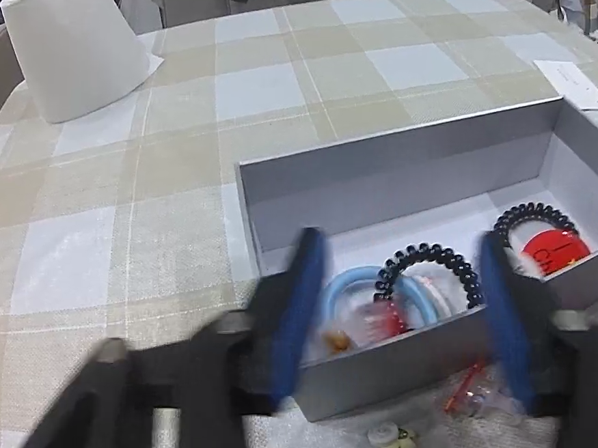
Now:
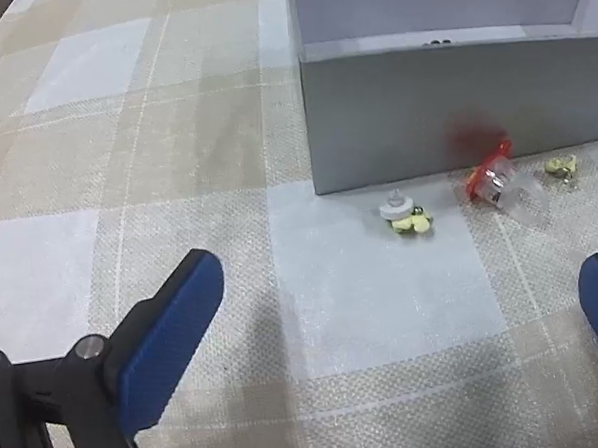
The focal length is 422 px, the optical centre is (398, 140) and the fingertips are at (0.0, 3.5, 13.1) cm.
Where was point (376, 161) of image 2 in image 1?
[361, 394]
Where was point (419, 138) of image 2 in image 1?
[399, 374]
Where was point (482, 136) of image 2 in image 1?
[457, 361]
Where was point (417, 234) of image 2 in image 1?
out of view
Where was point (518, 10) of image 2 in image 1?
[486, 175]
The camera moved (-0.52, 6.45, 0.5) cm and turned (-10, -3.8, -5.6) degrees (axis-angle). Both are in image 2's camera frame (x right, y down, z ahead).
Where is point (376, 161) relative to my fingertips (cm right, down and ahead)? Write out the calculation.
Same point in image 1: (361, 394)
Lens distortion: too large to triangulate
Estimated depth ≈ 15.0 cm
Right of the camera = (x - centre x) · depth / focal length = (376 - 398) · 15.0 / 422 = -0.8 cm
Down from the camera = (y - centre y) · depth / focal length = (161 - 140) · 15.0 / 422 = 0.7 cm
From the fingertips = (right, down, depth) - fingertips = (-0.8, 0.7, 15.0) - (0.0, 3.5, 13.1) = (-0.8, -2.8, 1.9) cm
Would the fingertips close on that exact spot? no
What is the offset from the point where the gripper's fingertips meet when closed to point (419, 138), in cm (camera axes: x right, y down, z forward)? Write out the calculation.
Same point in image 1: (399, 374)
Lens distortion: too large to triangulate
Estimated depth ≈ 14.8 cm
Right of the camera = (x - centre x) · depth / focal length = (419 - 398) · 14.8 / 422 = 0.7 cm
Down from the camera = (y - centre y) · depth / focal length = (138 - 140) · 14.8 / 422 = -0.1 cm
From the fingertips = (right, down, depth) - fingertips = (0.7, -0.1, 14.8) - (0.0, 3.5, 13.1) = (0.7, -3.6, 1.7) cm
Would the fingertips close on that exact spot? no
